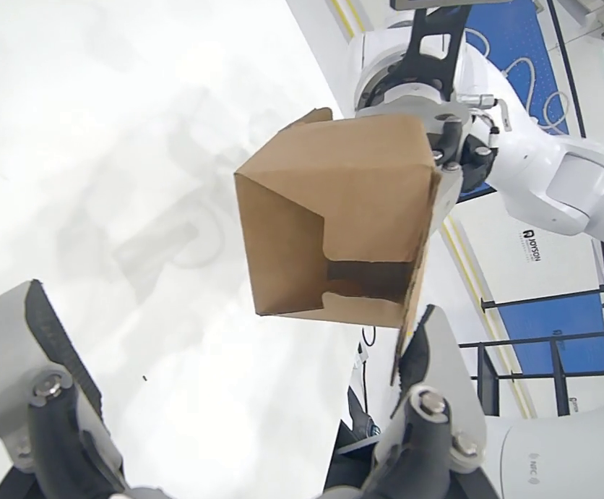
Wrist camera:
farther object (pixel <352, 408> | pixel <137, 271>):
pixel <352, 408>
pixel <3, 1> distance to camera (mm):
224
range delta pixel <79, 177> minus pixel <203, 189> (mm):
-107
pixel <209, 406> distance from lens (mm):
286
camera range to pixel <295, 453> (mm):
370
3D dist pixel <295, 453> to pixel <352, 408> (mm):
633
